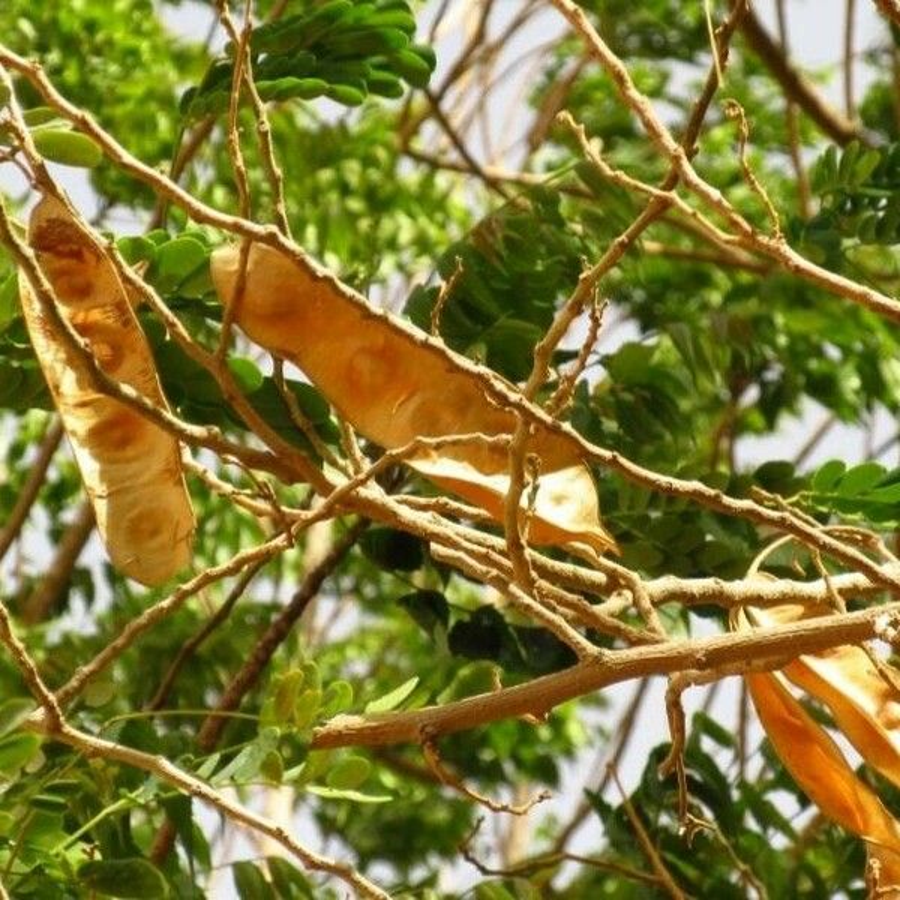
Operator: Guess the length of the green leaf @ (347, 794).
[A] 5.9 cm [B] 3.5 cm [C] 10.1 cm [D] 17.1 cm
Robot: [B]
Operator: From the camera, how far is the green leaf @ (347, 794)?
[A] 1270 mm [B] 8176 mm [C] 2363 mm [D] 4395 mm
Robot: [A]
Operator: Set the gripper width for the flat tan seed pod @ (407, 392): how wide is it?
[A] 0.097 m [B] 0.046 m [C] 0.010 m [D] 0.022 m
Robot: [B]
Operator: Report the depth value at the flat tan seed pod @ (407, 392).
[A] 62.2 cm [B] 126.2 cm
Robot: [B]
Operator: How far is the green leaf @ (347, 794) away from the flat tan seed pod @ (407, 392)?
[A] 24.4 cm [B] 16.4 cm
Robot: [B]
